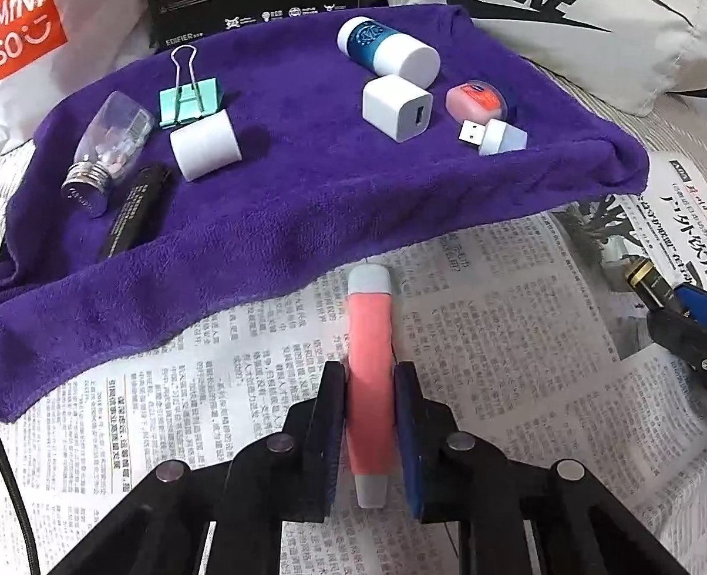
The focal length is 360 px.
[request] Check whether the distance from the camera to the surface at [303, 240] exceeds 300 mm. Reply YES or NO.
[reply] NO
[request] Find out if the surface at [135, 395] is farther than 80 mm from the camera
Reply YES or NO.
[reply] YES
[request] which of the surface at [568, 481] and the surface at [529, 89] does the camera see from farther away
[reply] the surface at [529, 89]
[request] Which of the surface at [379, 482] or the surface at [555, 174] is the shorter distance from the camera?
[reply] the surface at [379, 482]
